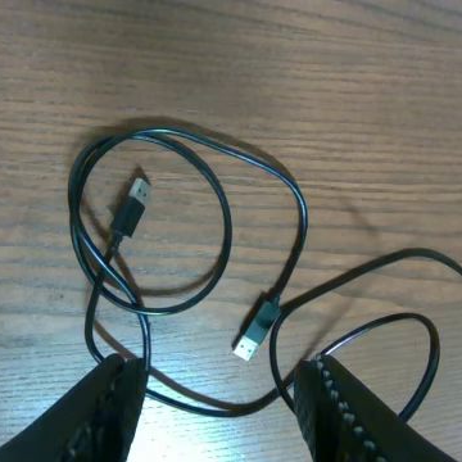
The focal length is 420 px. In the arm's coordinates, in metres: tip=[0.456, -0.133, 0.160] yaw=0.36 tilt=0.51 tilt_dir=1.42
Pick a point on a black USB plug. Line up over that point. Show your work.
Black USB plug: pixel (131, 211)
Spot straight below the gripper: (147, 280)
Gap right in the picture ~ -0.010 m
Gap up in the picture ~ 0.041 m
Picture right, in the arm's axes = (cos(yaw), sin(yaw)) = (cos(0.36), sin(0.36)) = (0.936, 0.352)
Picture up, in the arm's axes = (-sin(yaw), cos(yaw)) = (-0.352, 0.936)
Move = gap right * picture right + gap up * picture up = -0.010 * (0.936, 0.352) + 0.041 * (-0.352, 0.936) = (-0.024, 0.035) m
New position = tip + move = (0.456, -0.133) + (-0.024, 0.035) = (0.432, -0.098) m
Length of the move = sqrt((-0.024)**2 + 0.035**2) = 0.042 m
Lined up already (within 0.02 m)? 0.042 >= 0.02, so no
